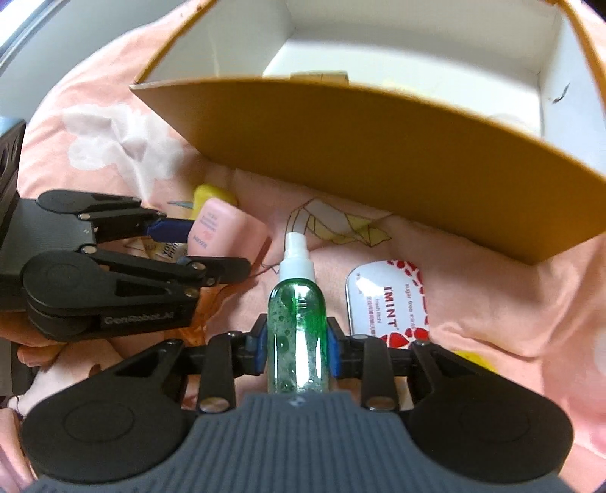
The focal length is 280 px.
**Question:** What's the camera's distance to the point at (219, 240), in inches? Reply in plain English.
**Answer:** The point at (219, 240) appears at a camera distance of 7.3in.

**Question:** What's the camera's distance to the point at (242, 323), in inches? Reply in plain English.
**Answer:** The point at (242, 323) appears at a camera distance of 7.9in.

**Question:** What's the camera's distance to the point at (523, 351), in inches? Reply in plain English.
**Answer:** The point at (523, 351) appears at a camera distance of 5.2in.

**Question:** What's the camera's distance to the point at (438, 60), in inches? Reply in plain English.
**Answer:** The point at (438, 60) appears at a camera distance of 8.1in.

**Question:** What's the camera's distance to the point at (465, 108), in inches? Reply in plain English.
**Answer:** The point at (465, 108) appears at a camera distance of 7.5in.

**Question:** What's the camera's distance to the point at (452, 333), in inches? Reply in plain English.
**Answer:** The point at (452, 333) appears at a camera distance of 6.3in.

